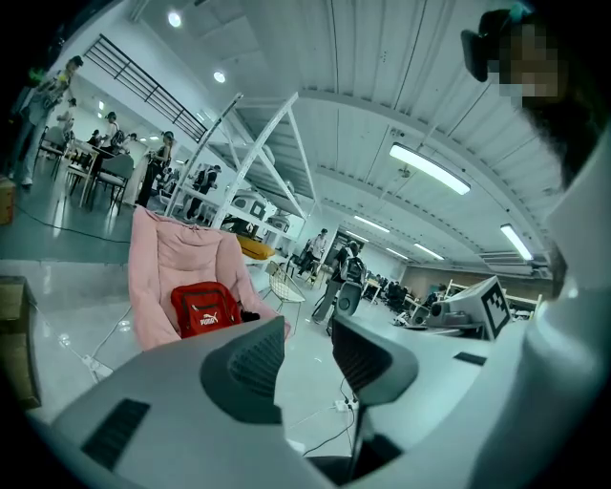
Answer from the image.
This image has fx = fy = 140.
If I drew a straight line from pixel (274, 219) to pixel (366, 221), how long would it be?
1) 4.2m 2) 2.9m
2) 2.9m
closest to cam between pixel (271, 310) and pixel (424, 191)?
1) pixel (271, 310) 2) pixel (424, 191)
1) pixel (271, 310)
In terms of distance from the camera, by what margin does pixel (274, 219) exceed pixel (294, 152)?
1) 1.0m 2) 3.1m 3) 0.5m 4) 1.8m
1) 1.0m
